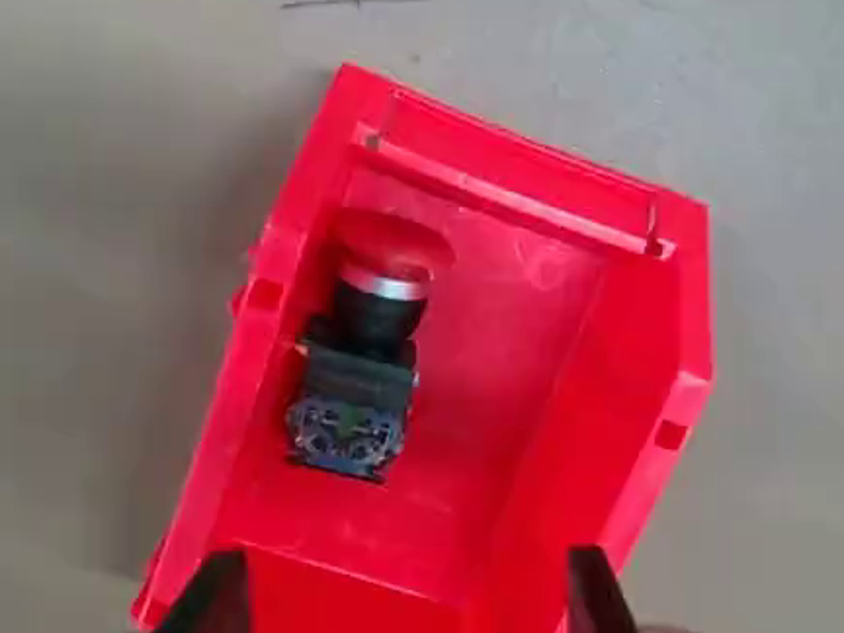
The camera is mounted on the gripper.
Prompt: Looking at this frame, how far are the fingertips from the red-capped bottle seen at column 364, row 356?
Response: 7.5 centimetres

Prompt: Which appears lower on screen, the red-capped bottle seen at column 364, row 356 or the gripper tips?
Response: The gripper tips

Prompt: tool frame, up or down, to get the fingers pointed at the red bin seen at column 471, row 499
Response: Down

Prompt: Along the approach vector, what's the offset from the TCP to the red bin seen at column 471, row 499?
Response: 10.0 centimetres

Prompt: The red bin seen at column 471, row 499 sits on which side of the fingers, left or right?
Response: Right

